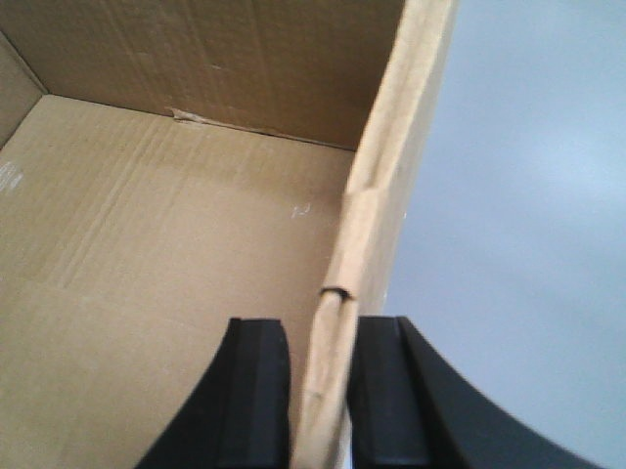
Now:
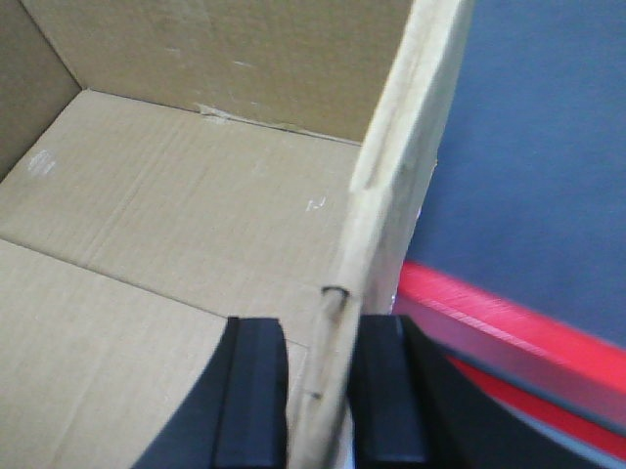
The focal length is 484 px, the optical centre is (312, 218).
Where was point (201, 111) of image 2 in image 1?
[174, 116]
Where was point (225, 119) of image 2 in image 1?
[200, 124]
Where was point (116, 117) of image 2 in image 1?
[84, 124]
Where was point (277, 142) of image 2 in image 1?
[257, 145]
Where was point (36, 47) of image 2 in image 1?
out of view
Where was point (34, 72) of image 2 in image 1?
out of view
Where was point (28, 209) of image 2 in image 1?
out of view
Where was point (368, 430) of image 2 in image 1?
on the gripper
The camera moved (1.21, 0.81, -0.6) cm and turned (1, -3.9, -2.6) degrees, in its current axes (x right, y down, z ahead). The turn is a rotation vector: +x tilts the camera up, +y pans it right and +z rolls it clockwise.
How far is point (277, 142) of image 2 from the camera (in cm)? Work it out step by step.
Match in image 1: (257, 145)
Lens distortion: small
With the camera's turn undone = (257, 145) rotated by (-1, 3.9, 2.6) degrees = (293, 152)
Parallax in x = 293 - 277 = 16 px
Pixels from centre = 293 - 312 = -19 px
Depth = (focal length * move right - pixels from centre * move ahead) / parallax = (484 * 1.21 - (-19) * (-0.6)) / 16 = (585.64 - 11.4) / 16 = 574.24 / 16 = 35.9 cm
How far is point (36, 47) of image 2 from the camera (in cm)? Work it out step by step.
Match in image 1: out of view, so can't triangulate
Depth: about 35.5 cm
